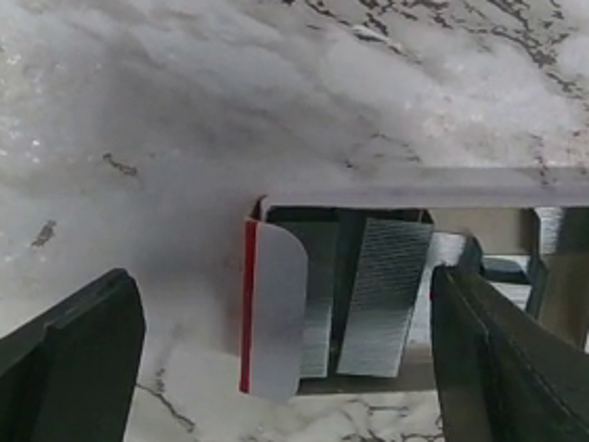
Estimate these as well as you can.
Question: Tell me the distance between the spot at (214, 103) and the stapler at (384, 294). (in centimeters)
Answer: 4.6 centimetres.

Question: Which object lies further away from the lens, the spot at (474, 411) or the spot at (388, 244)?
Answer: The spot at (388, 244).

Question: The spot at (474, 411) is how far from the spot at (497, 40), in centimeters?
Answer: 6.5 centimetres.

